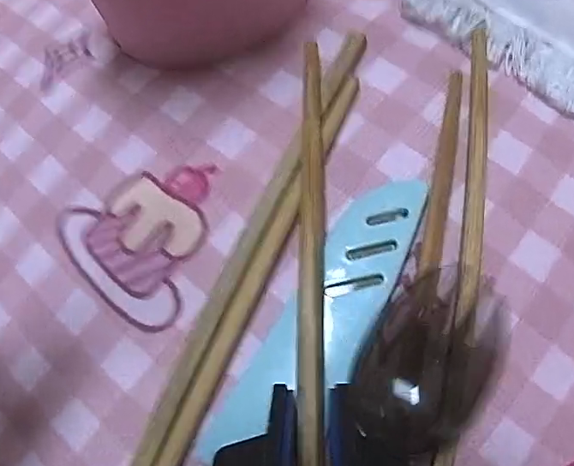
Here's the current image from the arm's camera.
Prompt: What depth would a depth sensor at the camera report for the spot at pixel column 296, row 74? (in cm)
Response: approximately 17.3 cm

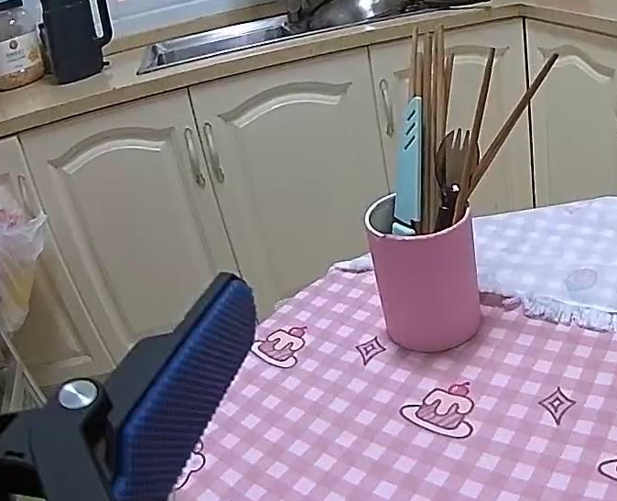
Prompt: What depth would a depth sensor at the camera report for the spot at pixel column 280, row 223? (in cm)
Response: approximately 140.1 cm

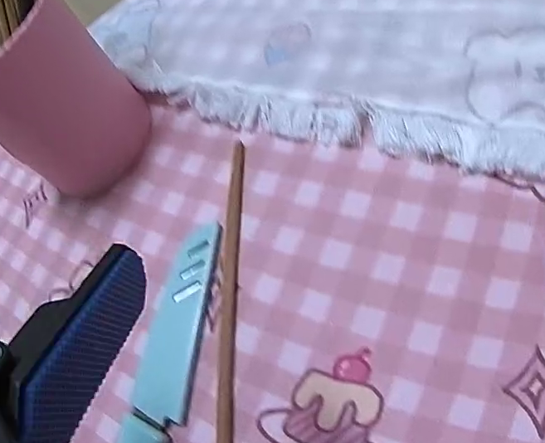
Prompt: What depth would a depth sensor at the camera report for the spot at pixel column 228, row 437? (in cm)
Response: approximately 20.5 cm

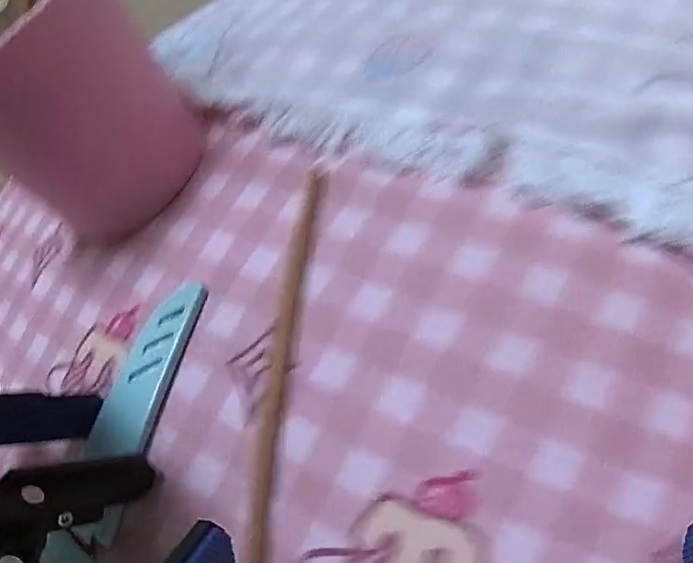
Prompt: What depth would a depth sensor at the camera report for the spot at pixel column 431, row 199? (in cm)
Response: approximately 19.1 cm

